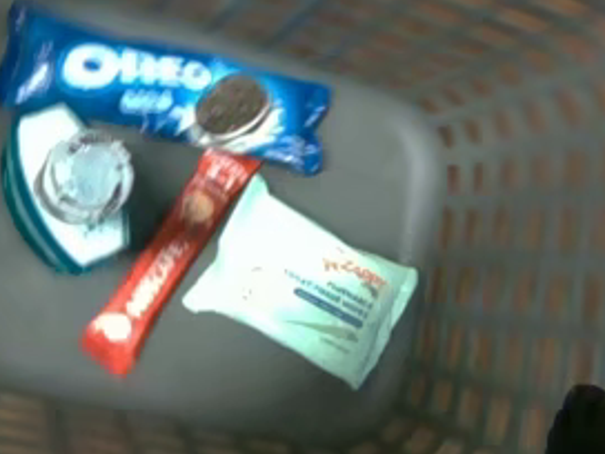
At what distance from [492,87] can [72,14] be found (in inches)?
9.75

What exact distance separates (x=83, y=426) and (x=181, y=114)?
0.581 ft

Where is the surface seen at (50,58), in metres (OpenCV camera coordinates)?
(-0.138, -0.092, 0.375)

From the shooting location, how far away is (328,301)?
442 mm

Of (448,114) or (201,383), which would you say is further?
(448,114)

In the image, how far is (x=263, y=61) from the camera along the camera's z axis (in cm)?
44.4

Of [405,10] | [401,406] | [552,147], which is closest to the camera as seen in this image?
[405,10]

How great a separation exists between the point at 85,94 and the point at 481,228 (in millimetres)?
246

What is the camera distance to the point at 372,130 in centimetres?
48.1

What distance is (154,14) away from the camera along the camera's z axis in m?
0.411

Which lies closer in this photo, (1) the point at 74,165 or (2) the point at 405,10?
(1) the point at 74,165

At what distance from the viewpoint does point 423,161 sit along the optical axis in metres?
0.493

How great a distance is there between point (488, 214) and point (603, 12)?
0.142 metres

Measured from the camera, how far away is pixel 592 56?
0.373m

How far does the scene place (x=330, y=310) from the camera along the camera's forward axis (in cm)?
44.3

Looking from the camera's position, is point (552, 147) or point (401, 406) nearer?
point (552, 147)

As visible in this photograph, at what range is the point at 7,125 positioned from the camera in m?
0.389

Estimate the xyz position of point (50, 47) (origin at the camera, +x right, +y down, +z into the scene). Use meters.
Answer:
(-0.138, -0.098, 0.376)

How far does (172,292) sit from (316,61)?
0.166 meters

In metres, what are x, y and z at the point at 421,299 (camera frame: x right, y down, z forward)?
(0.073, 0.045, 0.480)

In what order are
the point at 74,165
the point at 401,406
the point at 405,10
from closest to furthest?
the point at 74,165, the point at 405,10, the point at 401,406

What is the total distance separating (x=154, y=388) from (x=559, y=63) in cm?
28.1

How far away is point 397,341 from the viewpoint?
1.561 feet
